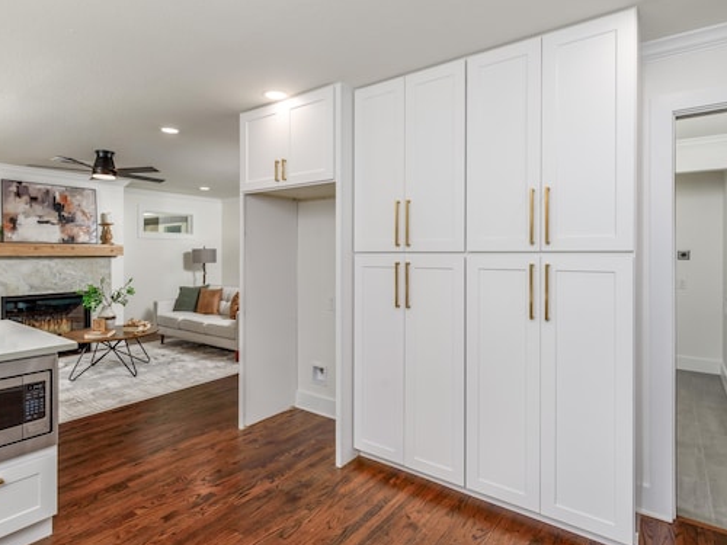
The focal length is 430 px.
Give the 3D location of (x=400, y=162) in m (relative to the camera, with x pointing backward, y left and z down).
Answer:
(-2.65, -0.23, -0.69)

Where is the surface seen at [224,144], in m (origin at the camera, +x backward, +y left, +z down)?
(-4.37, 1.43, -1.32)

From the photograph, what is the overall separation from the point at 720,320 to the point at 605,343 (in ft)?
12.9

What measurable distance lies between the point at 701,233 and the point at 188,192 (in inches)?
300

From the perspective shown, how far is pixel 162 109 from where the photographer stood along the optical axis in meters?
3.27

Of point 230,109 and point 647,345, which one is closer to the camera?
point 647,345

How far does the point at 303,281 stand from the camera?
3861 mm

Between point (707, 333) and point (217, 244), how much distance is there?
25.9 feet

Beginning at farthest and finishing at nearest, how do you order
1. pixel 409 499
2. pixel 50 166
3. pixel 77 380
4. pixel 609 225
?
pixel 50 166 → pixel 77 380 → pixel 409 499 → pixel 609 225

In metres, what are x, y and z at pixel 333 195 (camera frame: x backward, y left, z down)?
(-3.59, 0.25, -0.65)

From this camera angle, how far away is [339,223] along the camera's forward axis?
2791 mm

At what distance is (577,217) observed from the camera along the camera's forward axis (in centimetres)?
208

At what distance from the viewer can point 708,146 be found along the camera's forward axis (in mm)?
4084

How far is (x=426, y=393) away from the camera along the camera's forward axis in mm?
2616

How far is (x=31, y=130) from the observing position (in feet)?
12.4

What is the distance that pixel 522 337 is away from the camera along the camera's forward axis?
7.42 ft

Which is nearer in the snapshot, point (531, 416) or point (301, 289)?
point (531, 416)

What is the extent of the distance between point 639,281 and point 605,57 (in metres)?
1.09

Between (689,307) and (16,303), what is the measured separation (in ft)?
27.0

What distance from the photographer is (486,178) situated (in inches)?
92.0

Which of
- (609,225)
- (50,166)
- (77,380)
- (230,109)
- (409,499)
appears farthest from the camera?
(50,166)

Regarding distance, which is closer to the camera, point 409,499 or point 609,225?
point 609,225

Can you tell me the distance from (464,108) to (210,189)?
5.91 m
